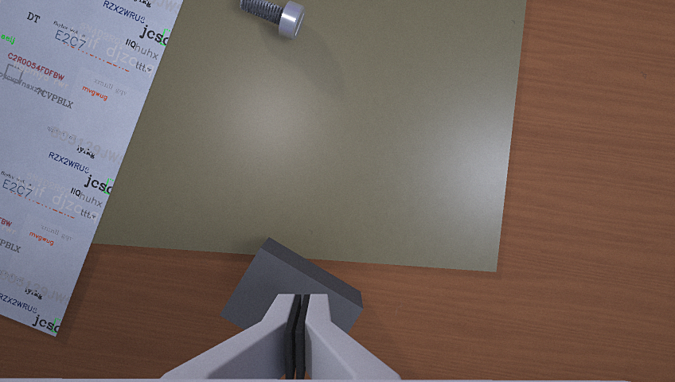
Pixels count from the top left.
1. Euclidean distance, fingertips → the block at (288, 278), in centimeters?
Around 2.9 cm.
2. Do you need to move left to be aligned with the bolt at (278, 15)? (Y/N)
Y.
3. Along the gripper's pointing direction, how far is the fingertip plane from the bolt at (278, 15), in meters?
Around 0.043 m.
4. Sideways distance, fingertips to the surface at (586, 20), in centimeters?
12.8 cm to the right.
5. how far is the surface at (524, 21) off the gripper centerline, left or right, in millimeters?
100 mm to the right.
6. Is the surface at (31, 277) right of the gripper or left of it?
Left.
